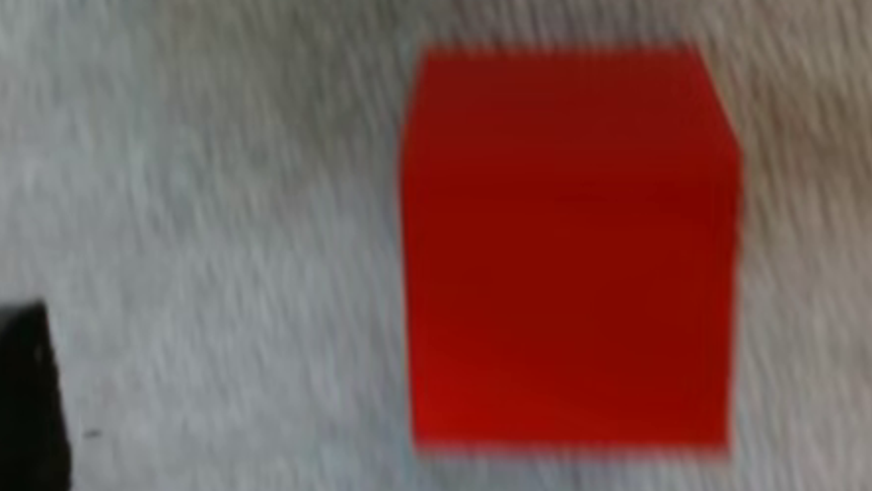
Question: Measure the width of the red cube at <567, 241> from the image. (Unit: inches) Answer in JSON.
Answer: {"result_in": 1.4}

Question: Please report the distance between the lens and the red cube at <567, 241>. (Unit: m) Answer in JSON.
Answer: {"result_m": 0.129}

